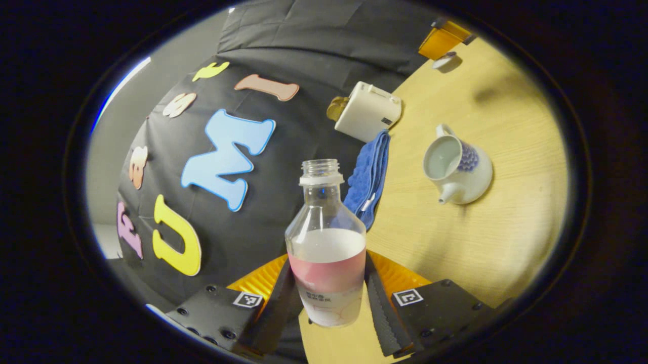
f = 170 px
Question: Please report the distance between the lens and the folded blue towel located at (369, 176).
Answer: Looks like 18.6 inches.

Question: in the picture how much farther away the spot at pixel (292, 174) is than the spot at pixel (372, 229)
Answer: My estimate is 7.0 inches.

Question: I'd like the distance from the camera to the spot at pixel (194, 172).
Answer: I'd estimate 19.3 inches.

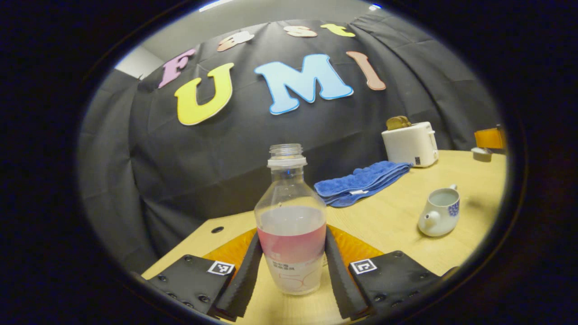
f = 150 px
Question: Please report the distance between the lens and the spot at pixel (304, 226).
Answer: Looks like 3.9 inches.

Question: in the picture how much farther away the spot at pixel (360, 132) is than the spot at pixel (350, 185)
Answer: My estimate is 4.2 inches.

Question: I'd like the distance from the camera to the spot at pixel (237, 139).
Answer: I'd estimate 21.9 inches.

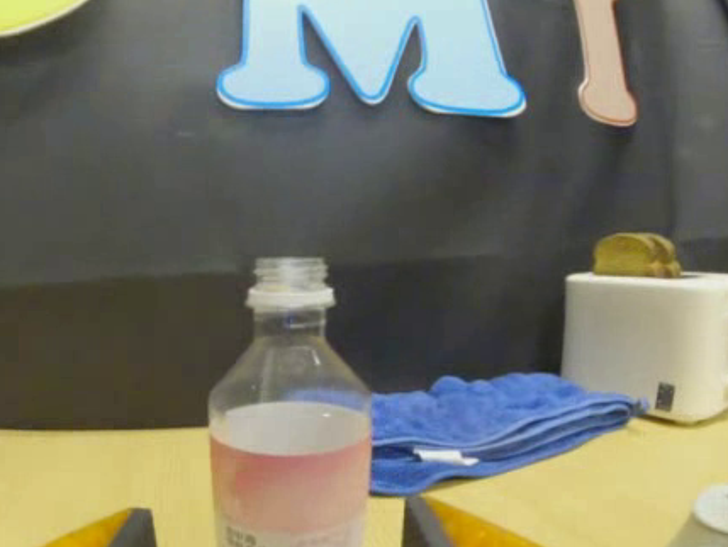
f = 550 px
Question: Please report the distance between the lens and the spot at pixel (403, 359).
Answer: Looks like 24.9 inches.

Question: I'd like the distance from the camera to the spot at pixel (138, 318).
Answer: I'd estimate 20.8 inches.

